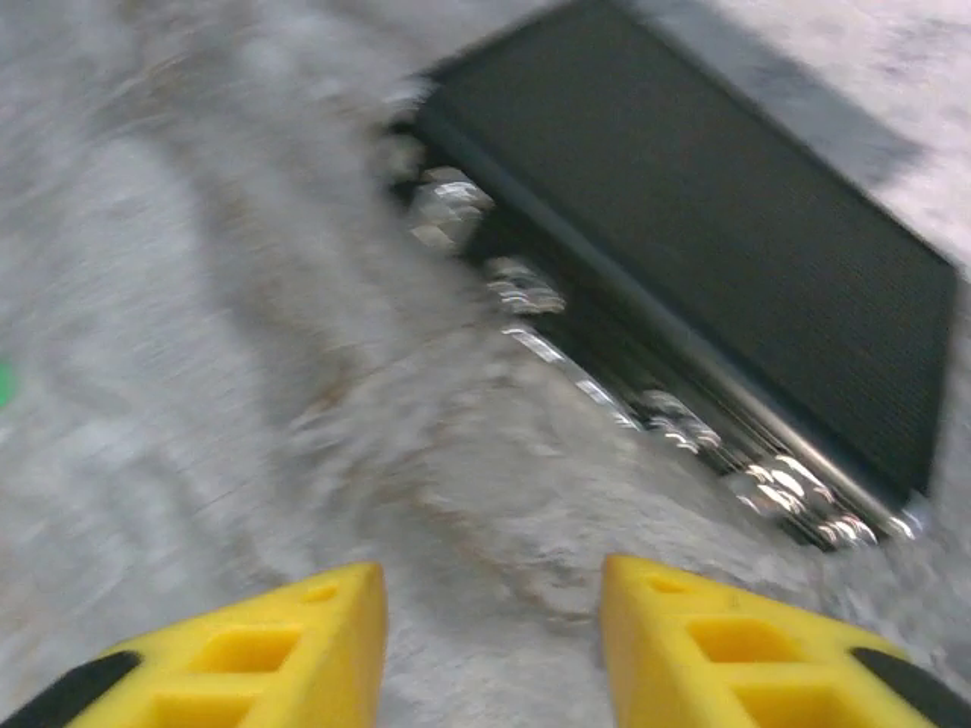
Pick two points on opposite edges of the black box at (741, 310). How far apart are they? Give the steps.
Physical size ≈ 28.6 cm
Edge pixels: (446, 61), (930, 470)
Size in the image = sqrt((930 - 446)^2 + (470 - 61)^2) = 634 px
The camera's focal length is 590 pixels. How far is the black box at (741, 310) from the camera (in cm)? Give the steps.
Distance from the camera = focal length * physical size / size in the image = 590 * 28.6 / 634 = 26.6 cm
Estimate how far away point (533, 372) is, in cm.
29.4
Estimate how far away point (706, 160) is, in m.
0.311
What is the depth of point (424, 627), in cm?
22.5
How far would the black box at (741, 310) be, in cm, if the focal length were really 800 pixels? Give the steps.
Distance from the camera = focal length * physical size / size in the image = 800 * 28.6 / 634 = 36.1 cm
